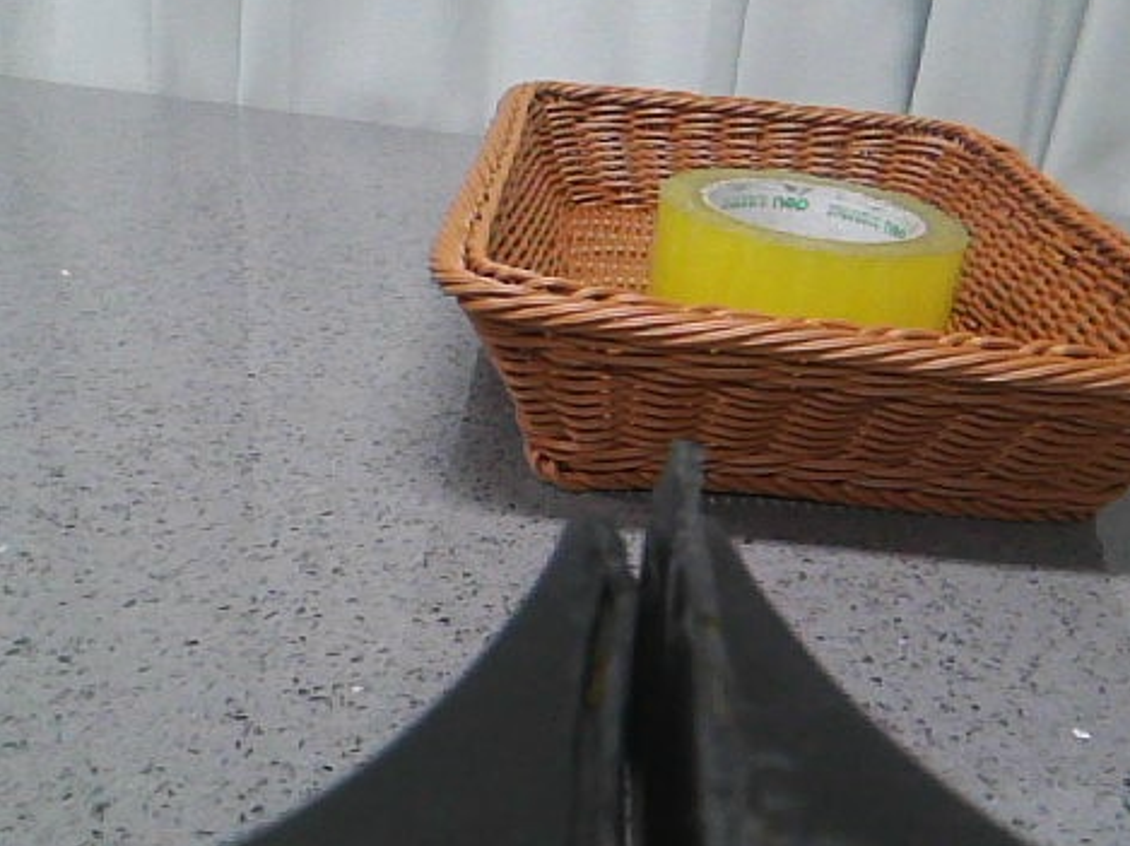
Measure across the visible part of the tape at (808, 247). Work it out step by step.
True span ≈ 10.4 cm
Opposite edges: (657, 226), (960, 268)
Apparent span = √((960 − 657)² + (268 − 226)²) = 306 px
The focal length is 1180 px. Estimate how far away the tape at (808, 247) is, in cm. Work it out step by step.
Depth = focal length × true span / apparent span = 1180 × 10.4 / 306 = 40.1 cm
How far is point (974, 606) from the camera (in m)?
0.311
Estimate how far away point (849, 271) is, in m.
0.376
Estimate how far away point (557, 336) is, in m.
0.297
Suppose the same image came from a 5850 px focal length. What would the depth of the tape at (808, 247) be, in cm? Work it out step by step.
Depth = focal length × true span / apparent span = 5850 × 10.4 / 306 = 198.8 cm
